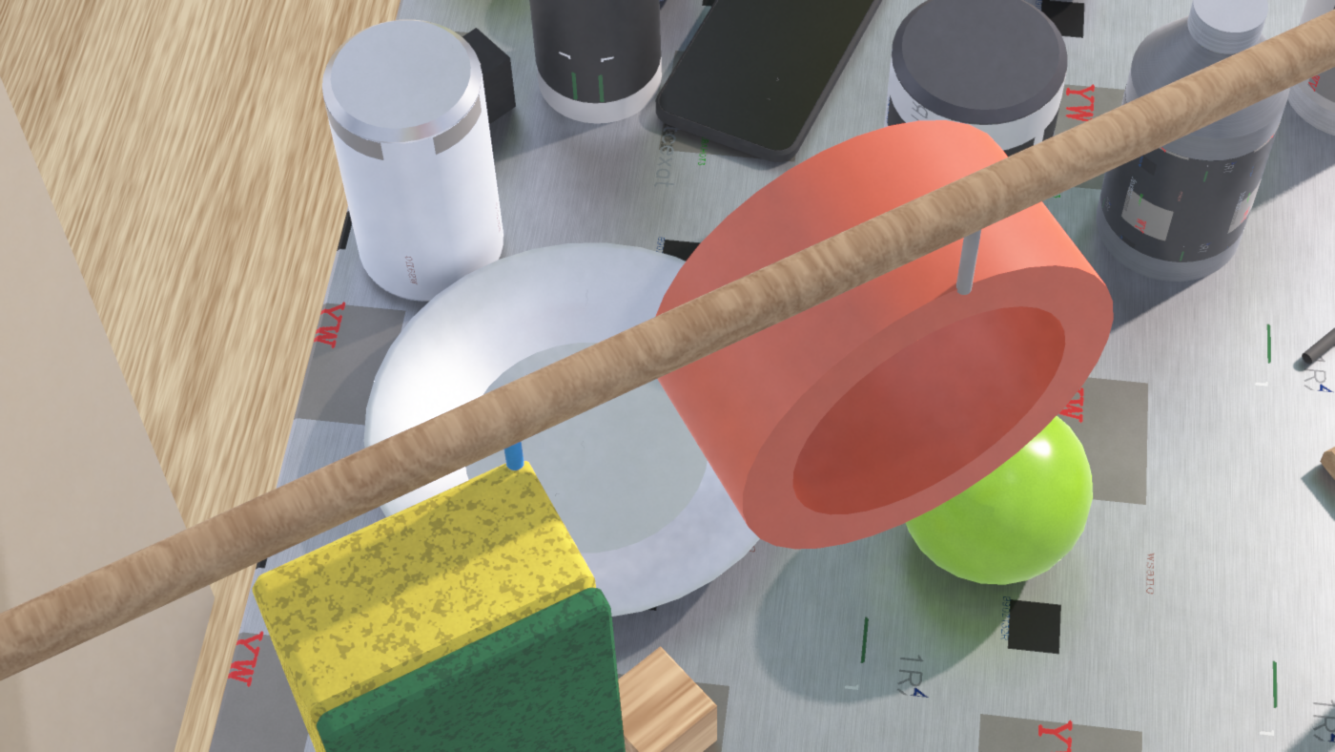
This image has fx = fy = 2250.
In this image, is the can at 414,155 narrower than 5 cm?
No.
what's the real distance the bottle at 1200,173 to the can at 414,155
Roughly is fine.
Approximately 33 cm.
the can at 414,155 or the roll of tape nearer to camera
The roll of tape.
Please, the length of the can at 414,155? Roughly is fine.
Approximately 12 cm.
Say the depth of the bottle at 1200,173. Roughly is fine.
Approximately 95 cm.
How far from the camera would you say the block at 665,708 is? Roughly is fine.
Approximately 87 cm.
